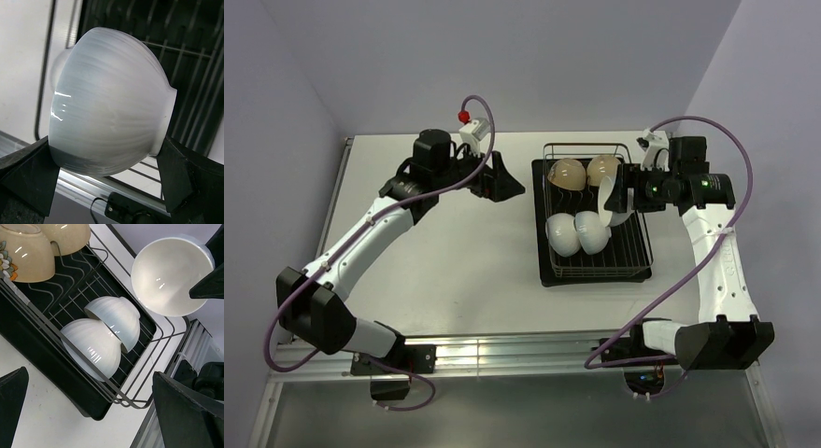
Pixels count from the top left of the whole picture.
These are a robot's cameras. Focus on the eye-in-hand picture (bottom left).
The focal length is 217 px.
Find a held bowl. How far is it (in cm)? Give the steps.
Position in the image: (171, 276)
Endpoints: (162, 314), (180, 235)
Apparent size = sqrt((180 - 162)**2 + (314 - 235)**2) = 81 px
Actual size ~ 11.3 cm
Distance = focal length * actual size / apparent size = 217 * 11.3 / 81 = 30.3 cm
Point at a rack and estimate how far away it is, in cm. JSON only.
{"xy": [5, 325], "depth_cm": 37.5}
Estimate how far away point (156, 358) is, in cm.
59.3
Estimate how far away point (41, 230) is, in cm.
36.7
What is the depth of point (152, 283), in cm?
32.4
